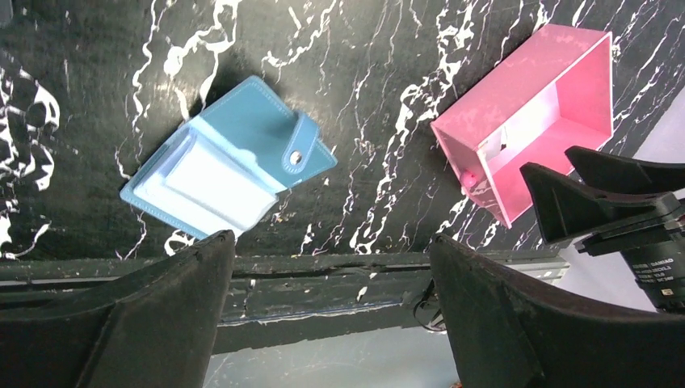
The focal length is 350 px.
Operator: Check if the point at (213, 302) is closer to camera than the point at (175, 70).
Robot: yes
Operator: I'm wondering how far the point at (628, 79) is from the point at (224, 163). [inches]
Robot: The distance from the point at (224, 163) to the point at (628, 79) is 22.4 in.
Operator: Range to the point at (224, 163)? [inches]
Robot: The point at (224, 163) sits 11.3 in from the camera.
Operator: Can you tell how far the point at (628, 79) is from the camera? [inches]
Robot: In camera coordinates, the point at (628, 79) has a depth of 19.5 in.
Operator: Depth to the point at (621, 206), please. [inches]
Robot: The distance between the camera and the point at (621, 206) comes out to 10.4 in.
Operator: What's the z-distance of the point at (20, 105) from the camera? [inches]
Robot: The point at (20, 105) lies at roughly 9.1 in from the camera.
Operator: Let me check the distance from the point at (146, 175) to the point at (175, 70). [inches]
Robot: Measured in 3D, the distance from the point at (146, 175) to the point at (175, 70) is 3.3 in.
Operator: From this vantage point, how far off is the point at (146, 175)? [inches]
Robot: The depth at the point at (146, 175) is 10.8 in.
